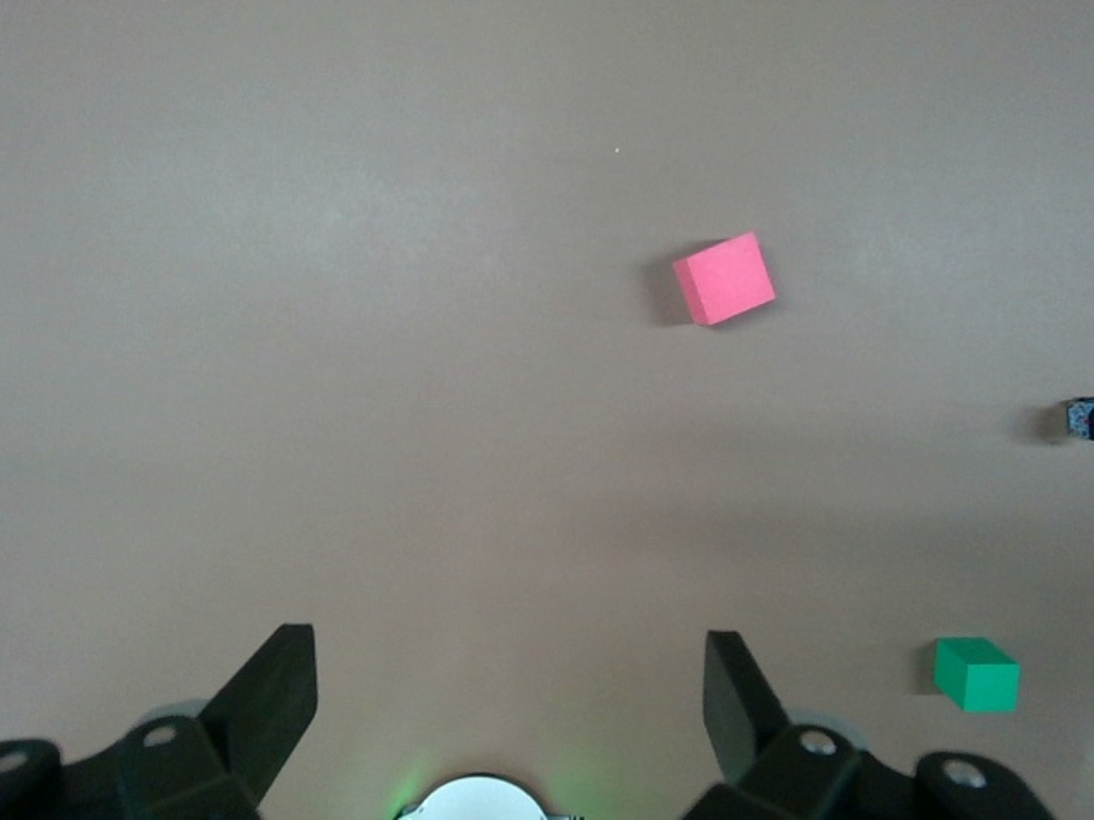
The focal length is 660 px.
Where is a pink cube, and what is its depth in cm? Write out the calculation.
Pixel: (723, 277)
Opposite edges: (686, 295), (764, 265)
Apparent size = √((764 - 686)² + (295 - 265)²) = 84 px
Real size ≈ 6.8 cm
Depth = focal length × real size / apparent size = 660 × 6.8 / 84 = 53.4 cm
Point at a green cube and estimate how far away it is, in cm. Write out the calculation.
Pixel: (978, 673)
Opposite edges: (977, 638), (977, 711)
Apparent size = 711 - 638 = 73 px
Real size ≈ 7.0 cm
Depth = focal length × real size / apparent size = 660 × 7.0 / 73 = 63.3 cm
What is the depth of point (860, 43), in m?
0.573
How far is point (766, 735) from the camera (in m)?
0.114
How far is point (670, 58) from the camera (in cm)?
57.5
